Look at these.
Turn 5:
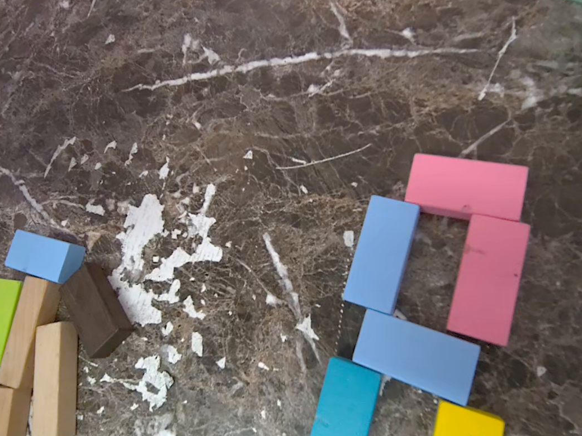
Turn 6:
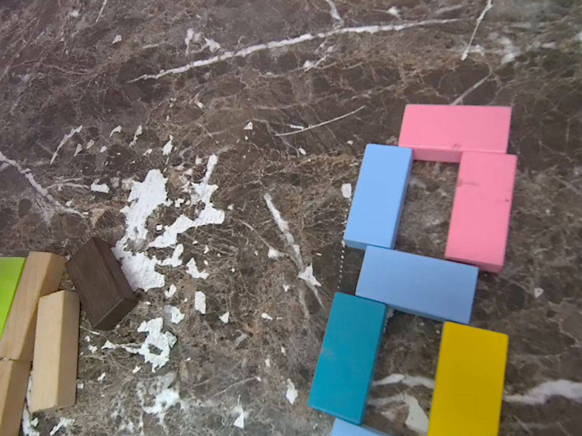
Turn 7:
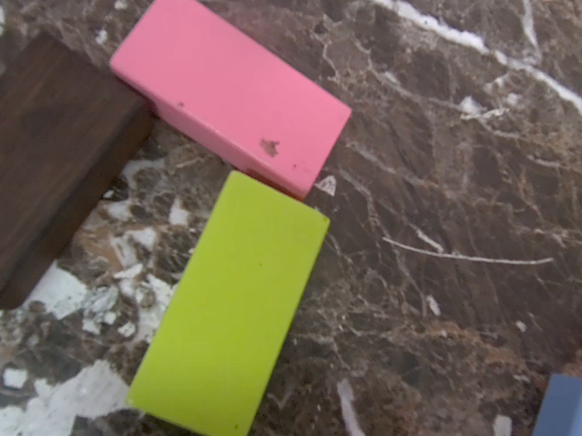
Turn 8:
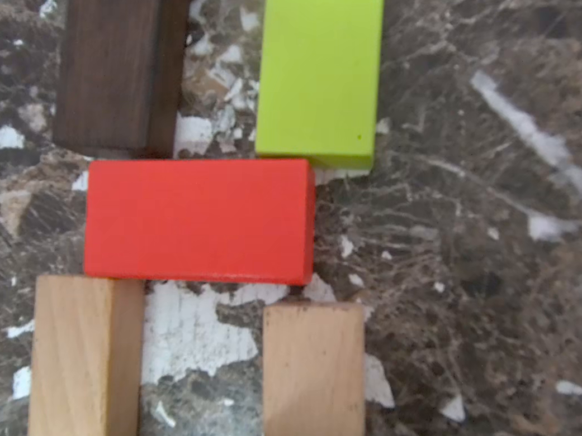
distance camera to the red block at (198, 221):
3.8 inches.
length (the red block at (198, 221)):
2.4 inches.
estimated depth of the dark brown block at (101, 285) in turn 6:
10.4 inches.
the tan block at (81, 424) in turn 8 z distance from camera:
4.0 inches.
